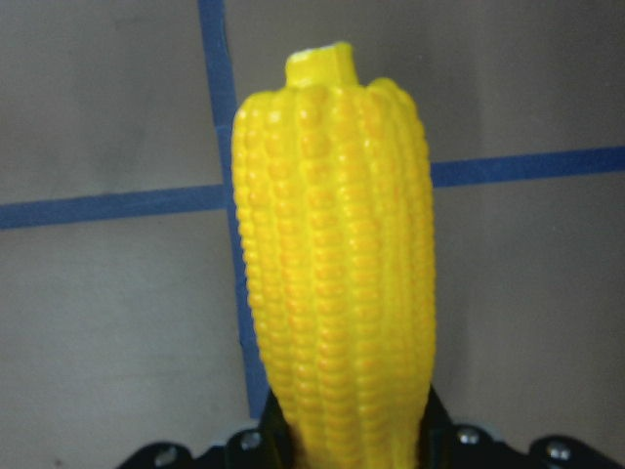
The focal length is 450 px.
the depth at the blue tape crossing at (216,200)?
It's 18.4 cm away.
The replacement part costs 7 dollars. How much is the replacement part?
The replacement part costs 7 dollars.
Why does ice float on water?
Ice floats because it is less dense than liquid water.
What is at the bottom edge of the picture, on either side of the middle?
Those are the black gripper fingers with metal screws.
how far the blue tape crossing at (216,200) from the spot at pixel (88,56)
I'd say 7.4 cm.
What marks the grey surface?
Crossing blue lines
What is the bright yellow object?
A toy ear of corn
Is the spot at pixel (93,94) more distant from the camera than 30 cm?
nope
